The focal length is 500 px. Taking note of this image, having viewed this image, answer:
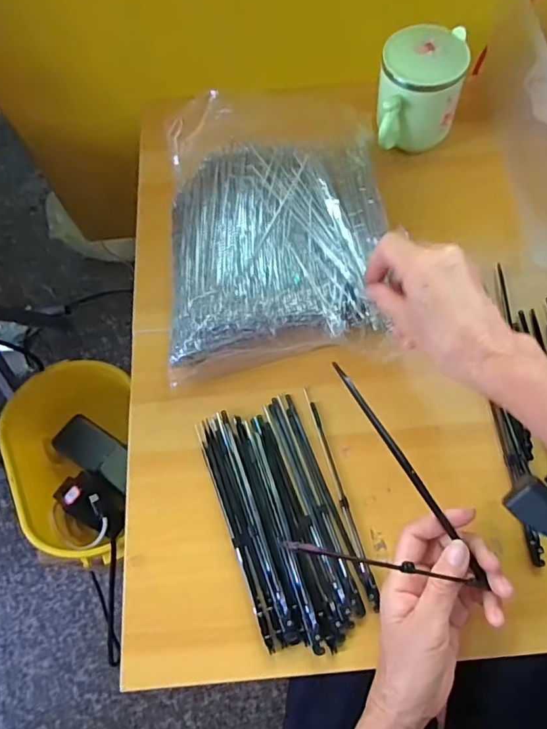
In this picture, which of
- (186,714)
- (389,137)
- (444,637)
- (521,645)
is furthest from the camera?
(186,714)

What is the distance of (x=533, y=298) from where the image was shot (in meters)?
0.45

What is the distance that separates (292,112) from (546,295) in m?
0.30

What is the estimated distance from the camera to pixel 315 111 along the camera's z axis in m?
0.52

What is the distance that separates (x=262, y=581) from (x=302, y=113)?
44.0 centimetres

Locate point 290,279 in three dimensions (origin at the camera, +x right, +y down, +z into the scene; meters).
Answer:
(0.016, -0.070, 0.430)

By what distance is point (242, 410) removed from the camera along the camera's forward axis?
43.5 cm

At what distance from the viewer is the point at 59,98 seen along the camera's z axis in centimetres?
59.7

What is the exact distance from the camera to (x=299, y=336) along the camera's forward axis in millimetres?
411

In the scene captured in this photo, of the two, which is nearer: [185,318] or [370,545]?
[370,545]

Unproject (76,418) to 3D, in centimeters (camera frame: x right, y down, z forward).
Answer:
(-25.0, 7.2, 65.9)

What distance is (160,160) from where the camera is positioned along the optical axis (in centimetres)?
56.3

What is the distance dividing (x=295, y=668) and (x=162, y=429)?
0.22 metres

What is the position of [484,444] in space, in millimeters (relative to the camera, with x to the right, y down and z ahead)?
(178, 67, 402)

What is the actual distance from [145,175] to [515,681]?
2.008 feet

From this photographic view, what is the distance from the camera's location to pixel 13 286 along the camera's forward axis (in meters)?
1.18

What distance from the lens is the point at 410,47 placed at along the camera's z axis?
18.97 inches

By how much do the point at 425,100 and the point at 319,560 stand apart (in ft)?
1.41

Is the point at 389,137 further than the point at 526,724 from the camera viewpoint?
Yes

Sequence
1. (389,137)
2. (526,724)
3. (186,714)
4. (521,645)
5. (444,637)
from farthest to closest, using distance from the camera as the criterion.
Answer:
(186,714), (389,137), (526,724), (521,645), (444,637)

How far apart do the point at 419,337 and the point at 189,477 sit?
0.714 feet

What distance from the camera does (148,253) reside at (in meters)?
0.52

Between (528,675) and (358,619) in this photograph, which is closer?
(358,619)
